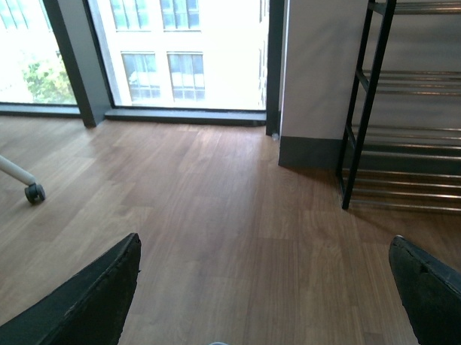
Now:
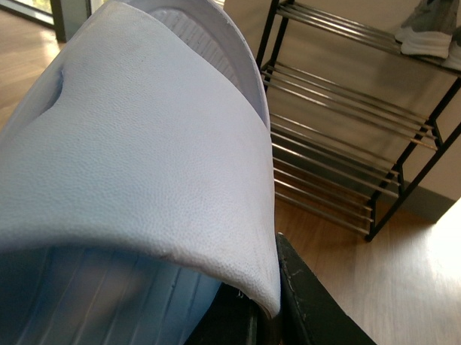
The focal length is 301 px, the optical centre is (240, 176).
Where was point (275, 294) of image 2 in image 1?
moved
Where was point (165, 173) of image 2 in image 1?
out of view
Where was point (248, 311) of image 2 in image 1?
on the gripper
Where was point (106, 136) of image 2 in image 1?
out of view
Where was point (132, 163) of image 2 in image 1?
out of view
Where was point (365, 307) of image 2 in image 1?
hidden
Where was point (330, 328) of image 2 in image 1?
on the gripper
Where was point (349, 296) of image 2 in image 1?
hidden
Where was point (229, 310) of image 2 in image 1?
on the gripper
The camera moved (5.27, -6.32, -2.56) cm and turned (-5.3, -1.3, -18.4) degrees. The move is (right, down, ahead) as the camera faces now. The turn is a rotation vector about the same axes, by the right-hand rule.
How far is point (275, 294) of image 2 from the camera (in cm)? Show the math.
Same point in image 1: it moved, so can't triangulate
Depth by eye ≈ 6.8 cm
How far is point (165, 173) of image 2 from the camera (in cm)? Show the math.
Same point in image 1: out of view, so can't triangulate
Depth by eye ≈ 6.1 cm
